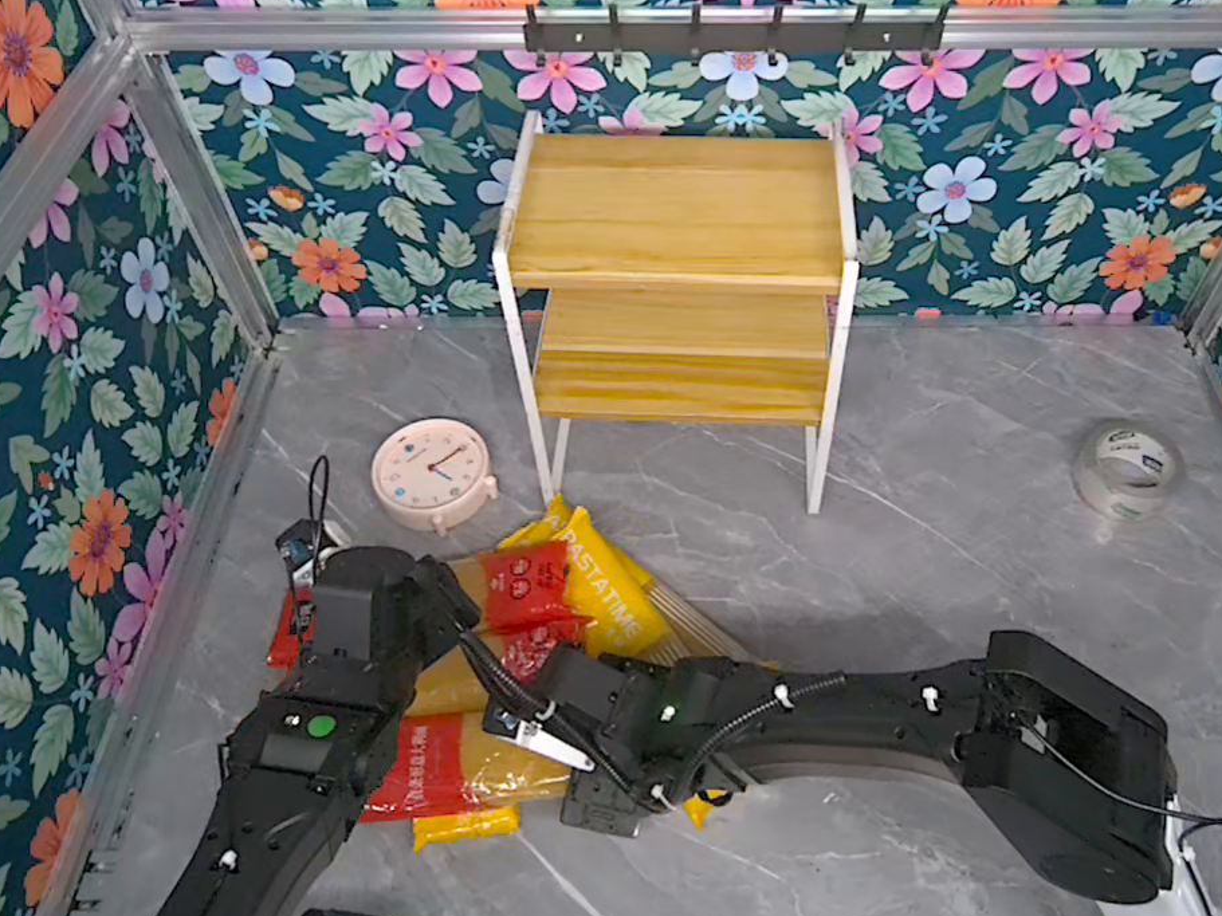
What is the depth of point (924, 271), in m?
1.214
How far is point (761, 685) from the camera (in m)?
0.614
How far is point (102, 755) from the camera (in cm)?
95.0
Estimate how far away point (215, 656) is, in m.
0.963
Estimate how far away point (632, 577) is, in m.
0.962
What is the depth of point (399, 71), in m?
1.002
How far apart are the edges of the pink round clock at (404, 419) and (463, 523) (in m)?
0.147
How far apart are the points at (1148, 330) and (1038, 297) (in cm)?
14.4
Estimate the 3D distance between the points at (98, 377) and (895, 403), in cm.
84.2
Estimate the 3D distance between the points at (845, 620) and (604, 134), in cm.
57.1
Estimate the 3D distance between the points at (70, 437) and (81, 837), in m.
0.368
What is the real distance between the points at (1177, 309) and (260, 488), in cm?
113.4
